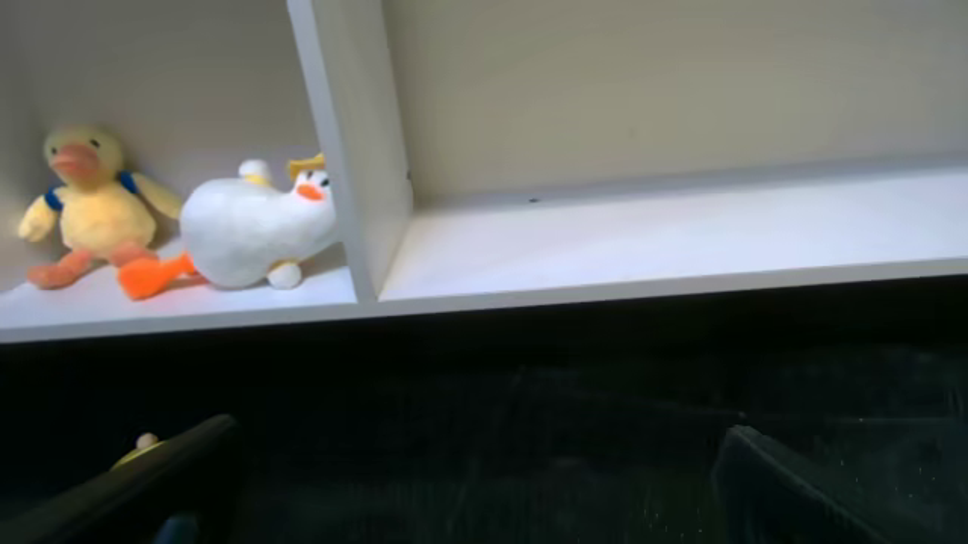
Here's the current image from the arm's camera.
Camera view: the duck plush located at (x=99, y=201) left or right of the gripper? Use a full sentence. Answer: To line up with the duck plush located at (x=99, y=201), the gripper must shift left.
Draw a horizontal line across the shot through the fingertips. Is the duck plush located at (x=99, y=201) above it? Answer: Yes.
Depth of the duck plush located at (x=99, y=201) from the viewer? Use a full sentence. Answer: The duck plush located at (x=99, y=201) sits 39.9 centimetres from the camera.
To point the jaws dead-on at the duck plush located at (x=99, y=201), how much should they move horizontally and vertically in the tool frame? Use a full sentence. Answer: The in-plane displacement from the gripper axis to the duck plush located at (x=99, y=201) amounts to 31.7 centimetres to the left and 6.2 centimetres down.
